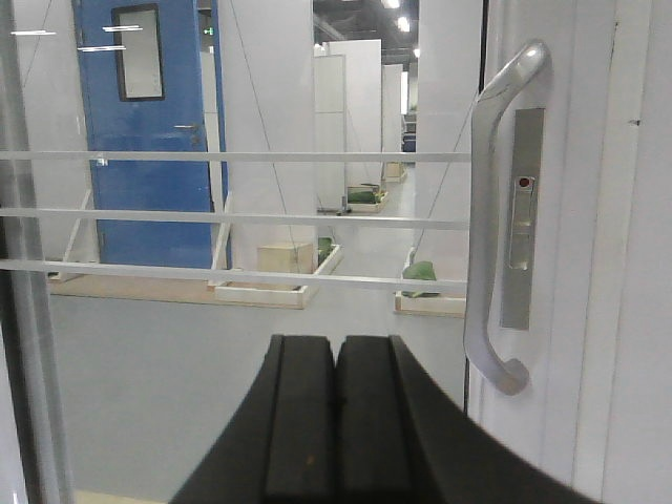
Can you tell how far the handle at (x=483, y=210) is from the camera?
18.5 inches

Can you tell how far the surface at (x=254, y=167) is from the camera?
21.7 inches

Can you tell how far the blue door at (x=148, y=138) is from the camera?
22.8 inches

Can you tell how far the surface at (x=265, y=391) is from the camera?
3.8 inches

Can you tell how far the surface at (x=502, y=201) is from the camera?
19.0 inches

Can you tell how far the surface at (x=509, y=362) is from the camera?
20.4 inches

Give me the range from the camera to the surface at (x=310, y=270).
22.1 inches

